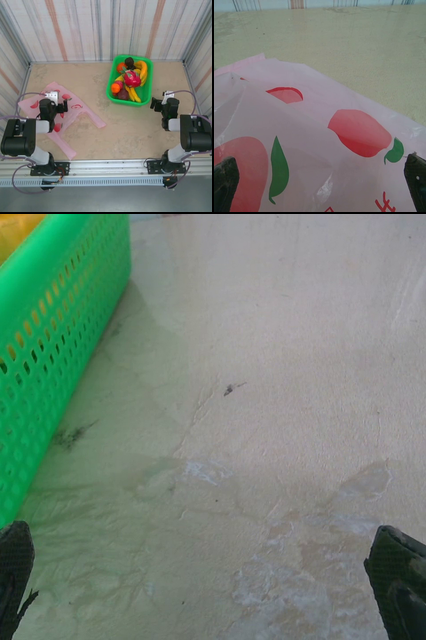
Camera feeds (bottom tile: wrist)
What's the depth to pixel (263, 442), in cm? roughly 18.2cm
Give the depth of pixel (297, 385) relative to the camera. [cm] roughly 20.3cm
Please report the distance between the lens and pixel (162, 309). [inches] roughly 10.2in
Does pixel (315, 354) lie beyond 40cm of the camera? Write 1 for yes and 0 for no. 0
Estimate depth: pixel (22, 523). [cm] roughly 9.0cm
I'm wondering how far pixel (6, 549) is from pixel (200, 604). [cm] roughly 8.4cm
